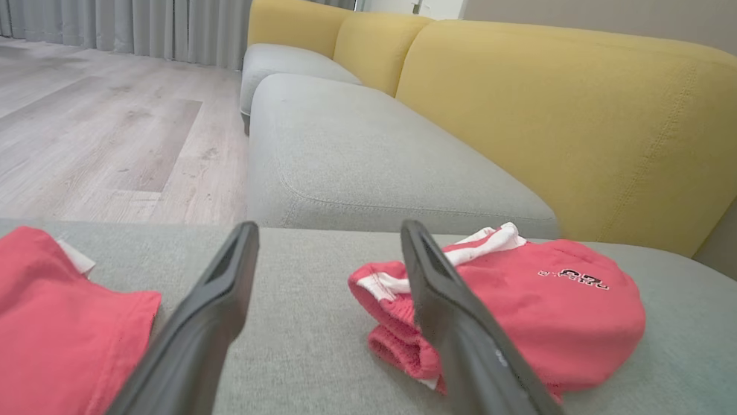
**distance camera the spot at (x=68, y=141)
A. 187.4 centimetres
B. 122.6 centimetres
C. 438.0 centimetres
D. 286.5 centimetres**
B. 122.6 centimetres

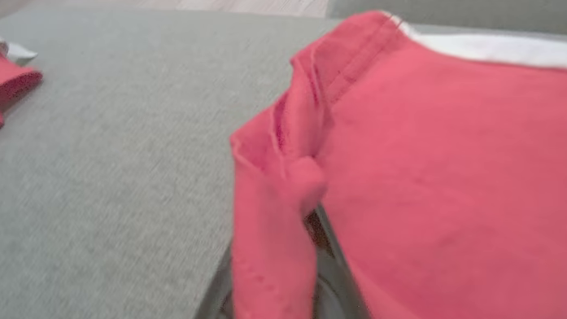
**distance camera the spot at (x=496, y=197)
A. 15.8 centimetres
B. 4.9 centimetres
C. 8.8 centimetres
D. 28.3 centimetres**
A. 15.8 centimetres

